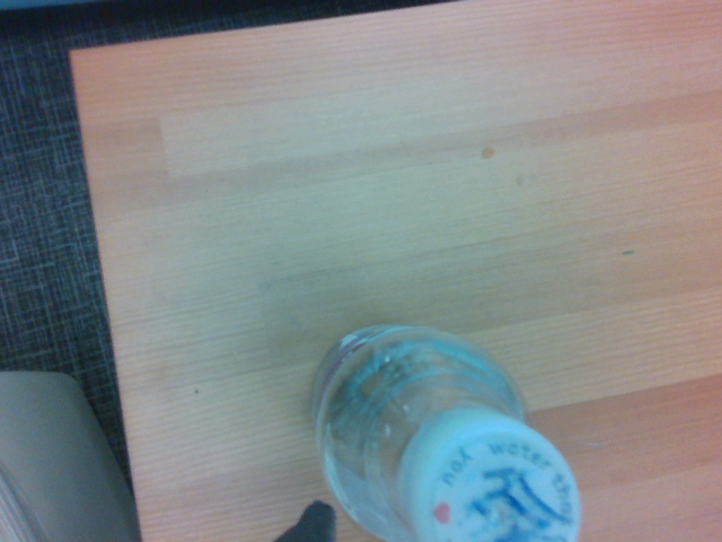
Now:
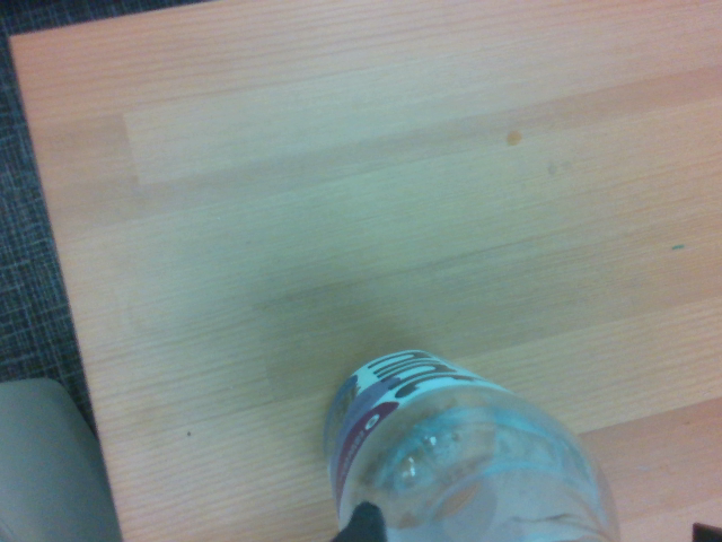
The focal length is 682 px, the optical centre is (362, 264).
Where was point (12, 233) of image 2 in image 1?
[40, 236]
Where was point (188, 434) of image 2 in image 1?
[196, 391]
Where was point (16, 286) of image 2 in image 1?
[40, 286]
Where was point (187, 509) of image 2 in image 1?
[192, 456]
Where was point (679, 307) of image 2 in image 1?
[628, 305]
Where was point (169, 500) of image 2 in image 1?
[177, 447]
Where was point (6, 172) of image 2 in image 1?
[38, 180]
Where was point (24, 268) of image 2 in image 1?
[48, 269]
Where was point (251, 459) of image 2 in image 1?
[249, 415]
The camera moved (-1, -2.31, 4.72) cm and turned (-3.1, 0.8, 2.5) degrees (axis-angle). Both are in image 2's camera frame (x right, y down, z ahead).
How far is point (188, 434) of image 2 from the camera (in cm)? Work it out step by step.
In image 1: (196, 391)
Lens distortion: small
Without the rotation = (196, 391) rotated by (3.1, -0.8, -2.5) degrees = (192, 361)
Parallax in y = 361 − 434 = -73 px
Pixels from centre = 361 − 264 = 97 px
Depth = (focal length × move down − pixels from centre × move ahead) ÷ parallax = (682 × (-2.31) − 97 × 4.72) ÷ (-73) = (-1575.42 − 457.84) ÷ (-73) = -2033.26 ÷ (-73) = 27.9 cm
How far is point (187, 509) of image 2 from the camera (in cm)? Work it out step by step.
In image 1: (192, 456)
Lens distortion: small
Without the rotation = (192, 456) rotated by (3.1, -0.8, -2.5) degrees = (192, 425)
Parallax in y = 425 − 509 = -84 px
Pixels from centre = 425 − 264 = 161 px
Depth = (focal length × move down − pixels from centre × move ahead) ÷ parallax = (682 × (-2.31) − 161 × 4.72) ÷ (-84) = (-1575.42 − 759.92) ÷ (-84) = -2335.34 ÷ (-84) = 27.8 cm
